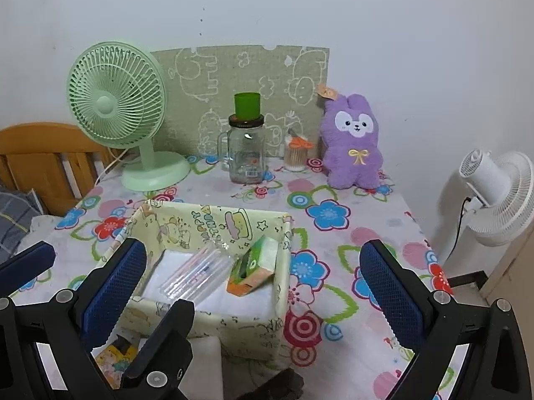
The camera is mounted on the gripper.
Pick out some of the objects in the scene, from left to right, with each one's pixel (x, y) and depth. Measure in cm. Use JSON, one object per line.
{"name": "green desk fan", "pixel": [116, 91], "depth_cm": 38.7}
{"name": "patterned storage box", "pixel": [161, 225], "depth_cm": 34.2}
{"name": "glass mason jar", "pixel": [241, 148], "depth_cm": 51.1}
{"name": "green plastic cup", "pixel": [247, 104], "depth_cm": 48.4}
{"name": "orange green box", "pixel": [249, 272], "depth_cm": 26.7}
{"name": "toothpick container", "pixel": [294, 159], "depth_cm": 58.6}
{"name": "purple plush toy", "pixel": [349, 128], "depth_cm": 51.7}

